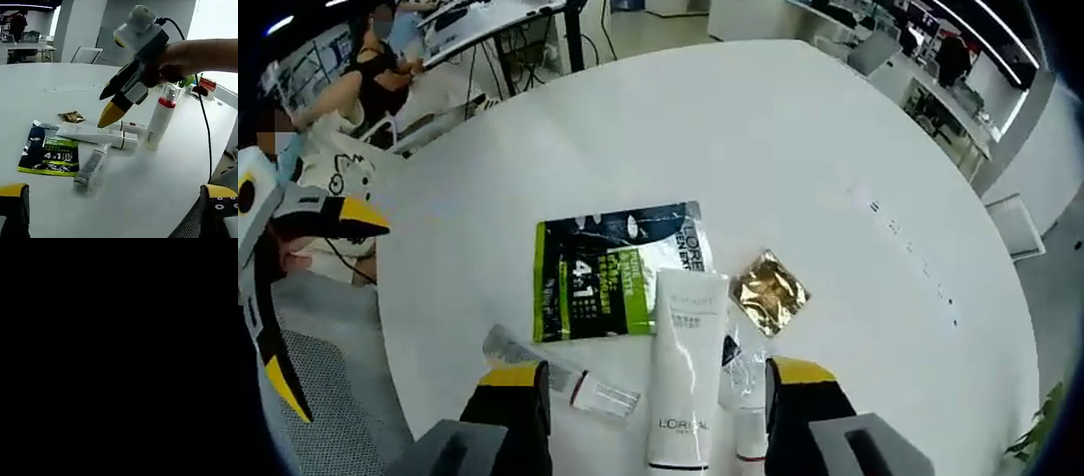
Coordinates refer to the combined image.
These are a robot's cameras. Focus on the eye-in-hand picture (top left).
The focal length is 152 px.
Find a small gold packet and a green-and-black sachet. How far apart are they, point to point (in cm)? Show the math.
Small gold packet: at (73, 117), depth ≈ 42.8 cm
Green-and-black sachet: at (49, 152), depth ≈ 28.4 cm
Offset across the image ≈ 7.4 cm
Depth offset = 42.8 - 28.4 = 14.4 cm
Straight-line distance = √(offset across the image² + depth offset²) = √(7.4² + 14.4²) = 16.2 cm
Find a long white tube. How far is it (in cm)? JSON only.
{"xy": [98, 136], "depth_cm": 34.3}
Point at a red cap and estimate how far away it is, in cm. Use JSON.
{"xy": [167, 102], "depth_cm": 32.9}
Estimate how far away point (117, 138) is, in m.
0.344
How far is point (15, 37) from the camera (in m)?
2.745
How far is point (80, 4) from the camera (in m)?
2.233
